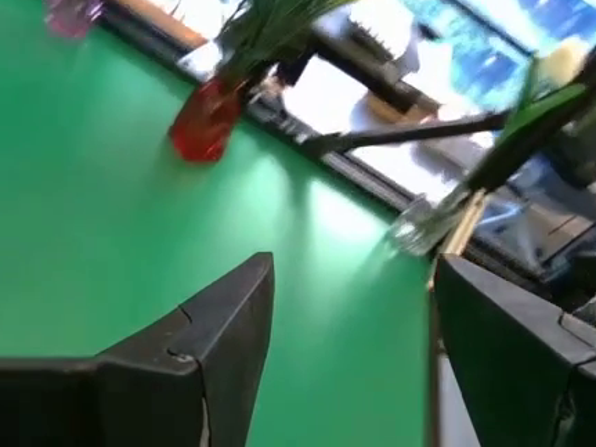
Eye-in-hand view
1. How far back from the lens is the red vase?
roughly 49.7 cm
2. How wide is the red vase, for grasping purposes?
roughly 6.1 cm
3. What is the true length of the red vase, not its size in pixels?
roughly 9.9 cm
